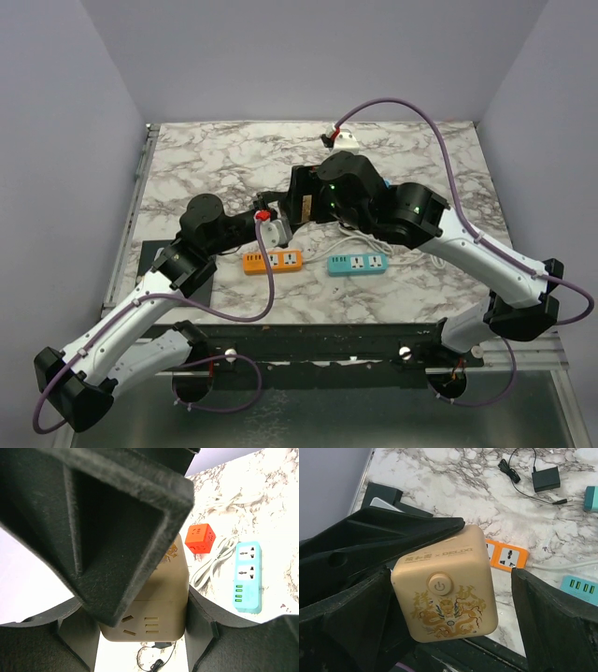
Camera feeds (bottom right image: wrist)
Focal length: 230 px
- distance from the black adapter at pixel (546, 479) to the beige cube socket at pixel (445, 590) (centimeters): 38.6
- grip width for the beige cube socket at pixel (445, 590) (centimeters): 5.3
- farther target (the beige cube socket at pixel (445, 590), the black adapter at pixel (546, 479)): black adapter
